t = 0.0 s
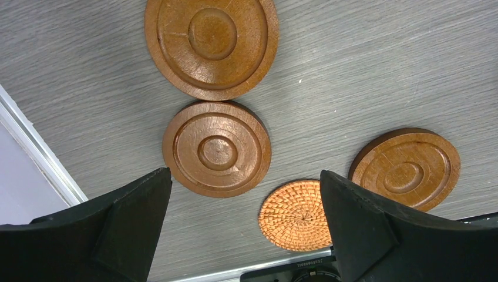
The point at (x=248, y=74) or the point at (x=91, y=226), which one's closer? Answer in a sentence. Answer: Between the point at (x=91, y=226) and the point at (x=248, y=74), the one that comes first in depth is the point at (x=91, y=226).
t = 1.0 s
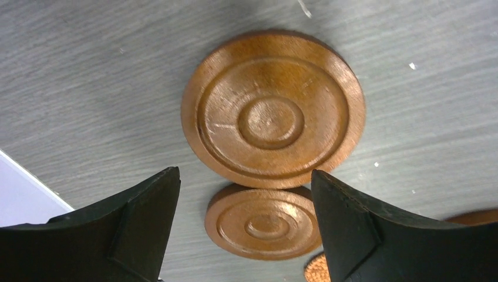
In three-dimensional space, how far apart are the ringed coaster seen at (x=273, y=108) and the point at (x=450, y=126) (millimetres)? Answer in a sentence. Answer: The actual distance between the ringed coaster seen at (x=273, y=108) and the point at (x=450, y=126) is close to 112 millimeters.
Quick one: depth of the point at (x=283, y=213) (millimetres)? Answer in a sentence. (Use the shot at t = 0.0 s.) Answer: Seen from the camera, the point at (x=283, y=213) lies at a depth of 293 millimeters.
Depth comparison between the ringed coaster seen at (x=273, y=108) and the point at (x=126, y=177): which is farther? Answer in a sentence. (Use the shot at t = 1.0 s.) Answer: Comparing how far the ringed coaster seen at (x=273, y=108) and the point at (x=126, y=177) are from the camera, the farther is the point at (x=126, y=177).
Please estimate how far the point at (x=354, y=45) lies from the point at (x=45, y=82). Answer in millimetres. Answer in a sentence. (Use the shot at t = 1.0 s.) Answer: A straight line from the point at (x=354, y=45) to the point at (x=45, y=82) would be 185 millimeters long.
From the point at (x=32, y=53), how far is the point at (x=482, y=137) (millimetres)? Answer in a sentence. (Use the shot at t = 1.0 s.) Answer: The Euclidean distance from the point at (x=32, y=53) to the point at (x=482, y=137) measures 279 millimeters.
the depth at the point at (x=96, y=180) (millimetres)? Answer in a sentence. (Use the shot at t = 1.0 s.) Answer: The z-distance from the camera to the point at (x=96, y=180) is 213 millimeters.
